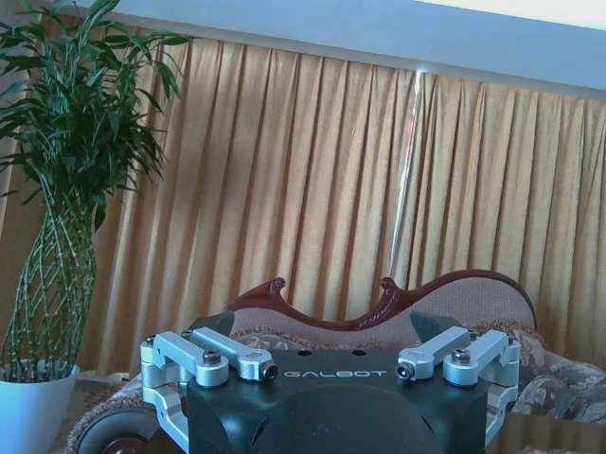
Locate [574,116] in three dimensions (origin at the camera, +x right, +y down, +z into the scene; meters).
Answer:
(1.902, -0.812, 2.604)

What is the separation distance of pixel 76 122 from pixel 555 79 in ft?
8.67

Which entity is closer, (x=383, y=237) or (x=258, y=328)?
(x=258, y=328)

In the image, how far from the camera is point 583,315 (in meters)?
2.55

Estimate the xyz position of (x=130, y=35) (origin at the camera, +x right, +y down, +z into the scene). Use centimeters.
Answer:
(-82.6, -93.6, 176.1)

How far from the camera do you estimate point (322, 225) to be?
8.069 ft

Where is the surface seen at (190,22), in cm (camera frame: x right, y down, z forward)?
(-66.7, -123.8, 218.4)

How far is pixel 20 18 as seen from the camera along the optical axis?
2.25m

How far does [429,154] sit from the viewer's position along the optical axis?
2.53 meters

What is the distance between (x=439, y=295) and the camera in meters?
1.93

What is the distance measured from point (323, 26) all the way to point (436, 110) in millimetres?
999

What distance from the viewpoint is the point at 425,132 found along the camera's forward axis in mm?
2531

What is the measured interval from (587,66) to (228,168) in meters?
2.17

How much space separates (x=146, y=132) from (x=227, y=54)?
94.2 cm

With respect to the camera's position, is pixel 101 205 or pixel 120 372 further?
pixel 120 372

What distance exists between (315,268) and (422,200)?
85.3 centimetres

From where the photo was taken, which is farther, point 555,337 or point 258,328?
point 555,337

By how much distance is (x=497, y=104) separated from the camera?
2584mm

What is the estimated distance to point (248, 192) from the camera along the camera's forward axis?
2.47 m

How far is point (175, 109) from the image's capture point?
2451mm

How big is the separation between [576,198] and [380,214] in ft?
4.58
